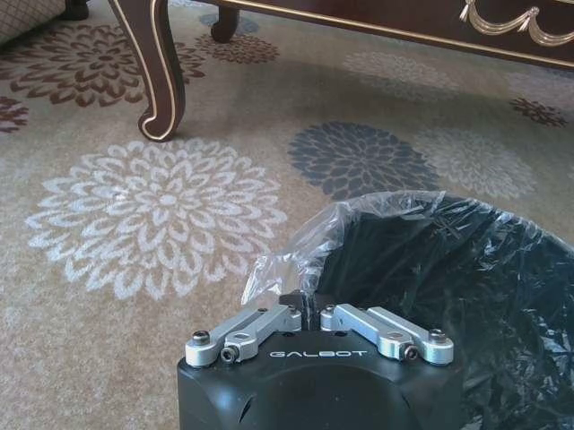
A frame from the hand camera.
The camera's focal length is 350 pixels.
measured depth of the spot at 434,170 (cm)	89.8
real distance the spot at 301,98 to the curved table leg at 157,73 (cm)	48.7
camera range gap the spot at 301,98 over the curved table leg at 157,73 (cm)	37.5
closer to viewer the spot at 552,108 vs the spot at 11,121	spot at 11,121
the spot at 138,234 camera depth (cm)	60.5
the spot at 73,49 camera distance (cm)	106.5
